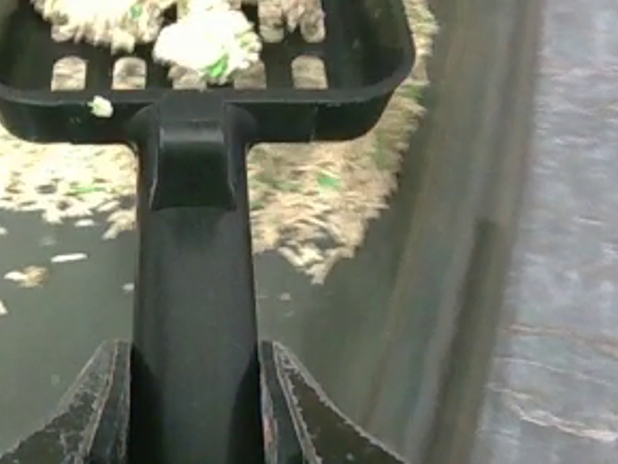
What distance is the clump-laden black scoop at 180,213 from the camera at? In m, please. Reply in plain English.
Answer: The clump-laden black scoop at 180,213 is at a depth of 0.154 meters.
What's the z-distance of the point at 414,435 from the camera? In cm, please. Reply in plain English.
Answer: Looking through the camera, the point at 414,435 is about 18.1 centimeters away.
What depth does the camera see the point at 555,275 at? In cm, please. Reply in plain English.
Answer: From the lens, the point at 555,275 is about 30.7 centimeters away.
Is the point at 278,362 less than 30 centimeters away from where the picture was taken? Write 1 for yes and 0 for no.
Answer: 1
